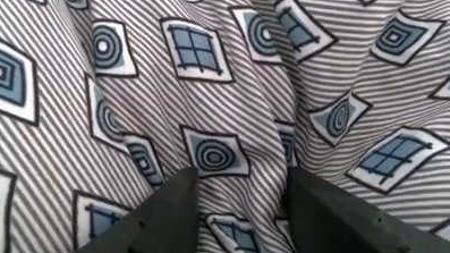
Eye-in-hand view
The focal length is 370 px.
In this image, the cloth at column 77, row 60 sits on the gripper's left.
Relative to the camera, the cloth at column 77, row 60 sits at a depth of 10 cm.
